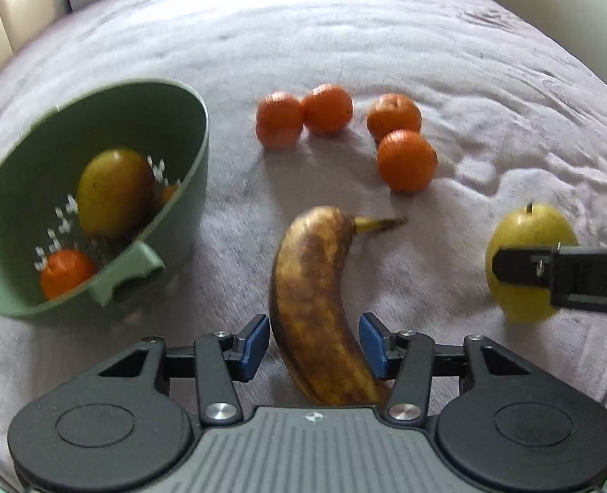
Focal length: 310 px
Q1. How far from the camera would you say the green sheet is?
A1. There isn't a green sheet in this view.

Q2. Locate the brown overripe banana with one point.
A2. (312, 301)

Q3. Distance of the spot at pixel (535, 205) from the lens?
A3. 0.137 m

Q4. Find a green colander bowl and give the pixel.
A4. (186, 183)

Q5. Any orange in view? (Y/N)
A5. Y

